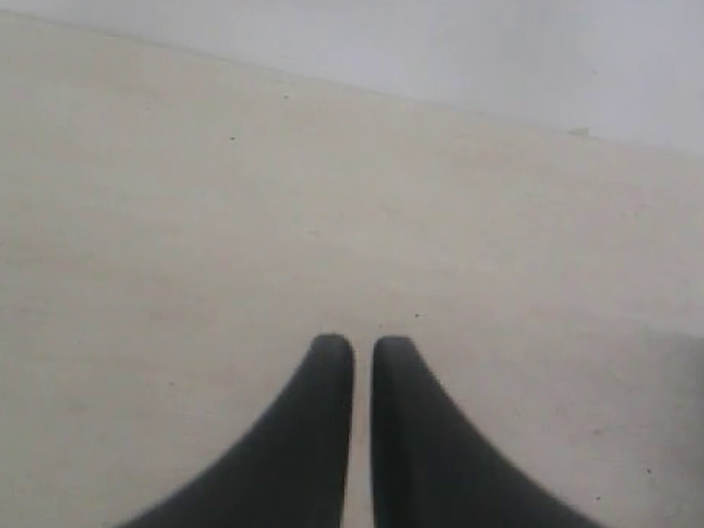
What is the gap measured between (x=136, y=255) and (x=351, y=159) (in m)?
0.21

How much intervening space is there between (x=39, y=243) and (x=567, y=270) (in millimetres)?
342

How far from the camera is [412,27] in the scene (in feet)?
2.11

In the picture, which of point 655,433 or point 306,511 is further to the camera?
point 655,433

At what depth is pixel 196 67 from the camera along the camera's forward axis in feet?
2.09

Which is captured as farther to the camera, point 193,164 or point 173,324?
point 193,164

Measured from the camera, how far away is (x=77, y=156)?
1.606ft

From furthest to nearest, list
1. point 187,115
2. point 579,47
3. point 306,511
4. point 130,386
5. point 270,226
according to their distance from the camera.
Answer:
1. point 579,47
2. point 187,115
3. point 270,226
4. point 130,386
5. point 306,511

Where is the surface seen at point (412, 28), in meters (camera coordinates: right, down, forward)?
(0.053, -0.204, 0.645)

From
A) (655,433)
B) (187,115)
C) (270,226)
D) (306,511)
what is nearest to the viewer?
(306,511)

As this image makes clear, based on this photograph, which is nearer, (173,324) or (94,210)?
(173,324)

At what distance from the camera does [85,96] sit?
551mm

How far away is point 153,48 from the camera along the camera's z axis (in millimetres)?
646

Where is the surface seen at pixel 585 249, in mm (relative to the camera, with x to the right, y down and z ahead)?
(176, -11, 569)

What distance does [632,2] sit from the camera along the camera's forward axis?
638 millimetres

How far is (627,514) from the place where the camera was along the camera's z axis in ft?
1.23

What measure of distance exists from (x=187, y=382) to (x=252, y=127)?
26.6 centimetres

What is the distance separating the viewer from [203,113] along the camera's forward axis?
57.7 cm

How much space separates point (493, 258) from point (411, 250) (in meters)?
0.06

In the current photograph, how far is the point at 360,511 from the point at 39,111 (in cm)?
35.0

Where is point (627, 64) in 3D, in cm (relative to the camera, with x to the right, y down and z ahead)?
(25.1, -18.2, 67.9)

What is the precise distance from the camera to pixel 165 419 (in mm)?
348

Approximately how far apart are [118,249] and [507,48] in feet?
1.31
